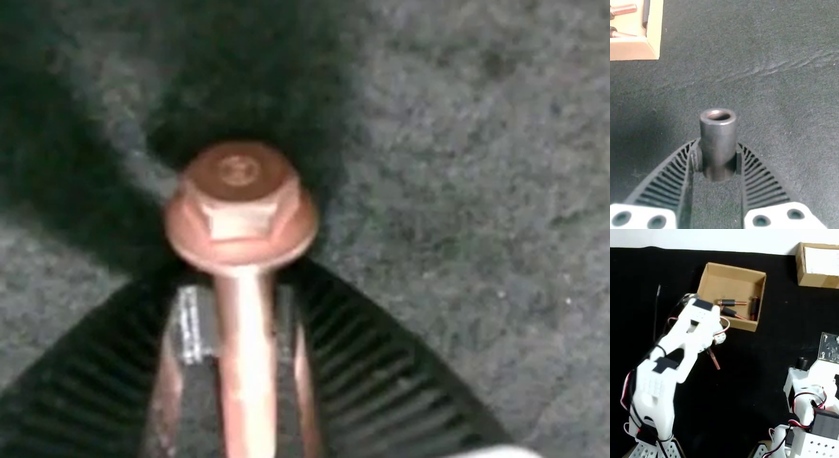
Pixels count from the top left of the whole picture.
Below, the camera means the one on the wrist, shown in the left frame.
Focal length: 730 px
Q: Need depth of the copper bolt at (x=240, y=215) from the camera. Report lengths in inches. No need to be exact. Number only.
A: 4
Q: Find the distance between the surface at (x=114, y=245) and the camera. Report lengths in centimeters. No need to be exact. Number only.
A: 12
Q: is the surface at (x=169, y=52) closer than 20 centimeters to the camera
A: yes
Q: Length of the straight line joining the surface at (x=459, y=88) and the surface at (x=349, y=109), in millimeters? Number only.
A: 17
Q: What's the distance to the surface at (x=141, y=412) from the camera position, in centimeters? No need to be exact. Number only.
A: 9
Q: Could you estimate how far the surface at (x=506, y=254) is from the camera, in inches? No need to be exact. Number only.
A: 5
